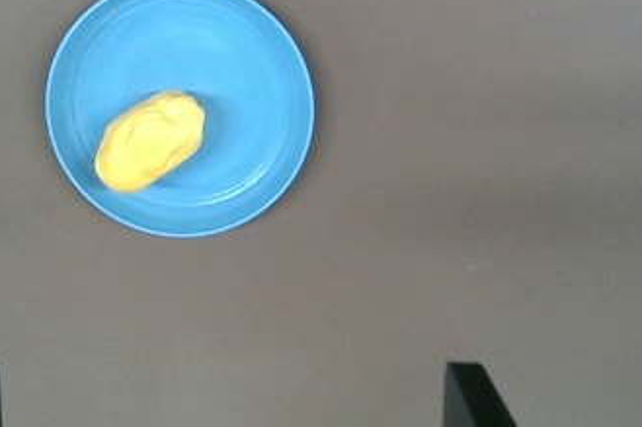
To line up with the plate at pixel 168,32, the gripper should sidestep left.
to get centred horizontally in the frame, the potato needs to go right.
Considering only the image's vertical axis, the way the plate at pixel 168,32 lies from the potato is up.
